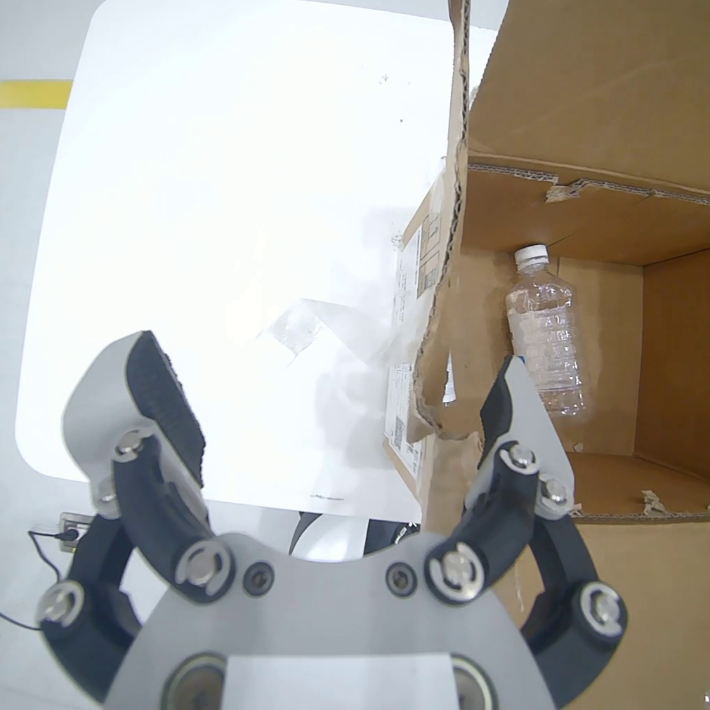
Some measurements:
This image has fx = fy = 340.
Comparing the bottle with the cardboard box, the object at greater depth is the bottle.
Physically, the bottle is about 7 inches in length.
